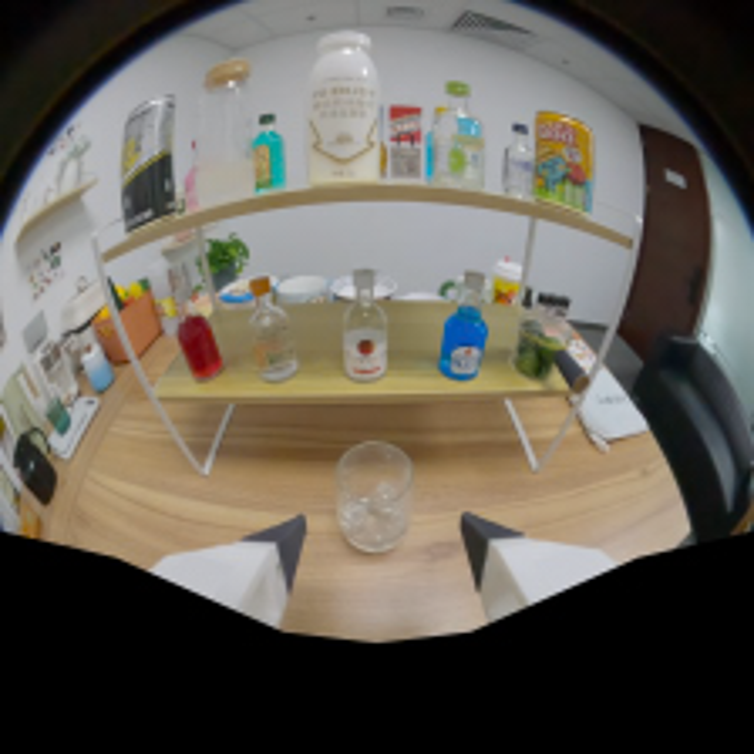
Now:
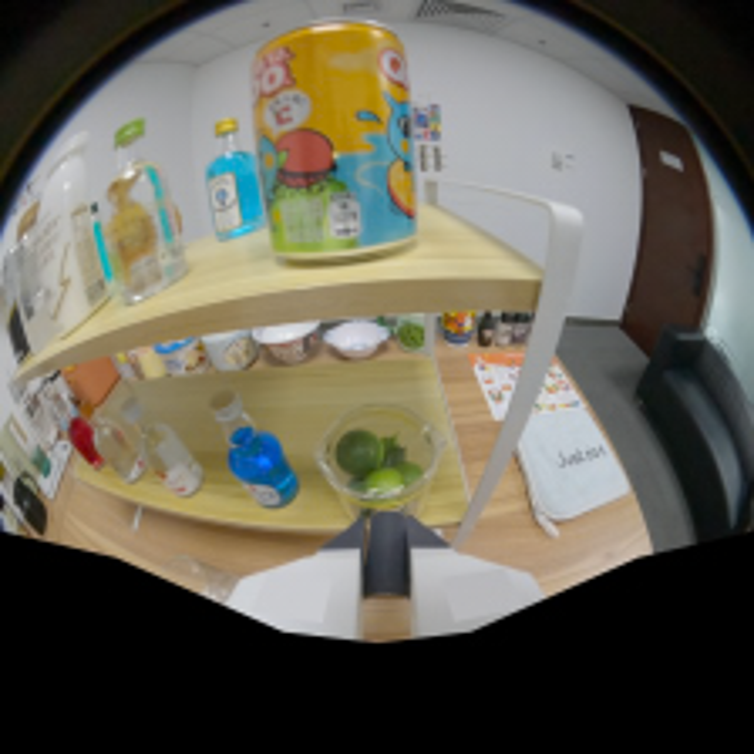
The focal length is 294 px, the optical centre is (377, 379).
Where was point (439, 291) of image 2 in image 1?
[610, 232]
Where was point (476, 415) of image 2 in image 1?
hidden
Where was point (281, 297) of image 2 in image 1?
[574, 216]
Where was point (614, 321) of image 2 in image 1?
[611, 326]
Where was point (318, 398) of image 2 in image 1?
hidden
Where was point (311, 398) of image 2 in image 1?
hidden
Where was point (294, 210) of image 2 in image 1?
[569, 188]
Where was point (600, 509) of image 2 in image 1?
[631, 439]
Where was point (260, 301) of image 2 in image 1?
[568, 214]
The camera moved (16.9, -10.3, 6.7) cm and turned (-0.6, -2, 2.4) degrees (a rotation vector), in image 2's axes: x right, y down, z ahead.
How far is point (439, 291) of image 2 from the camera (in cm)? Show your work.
In image 1: (610, 232)
Lens distortion: too large to triangulate
Depth ≈ 7.7 cm
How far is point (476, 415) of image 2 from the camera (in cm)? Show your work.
In image 1: hidden, so can't triangulate
Depth ≈ 46.8 cm
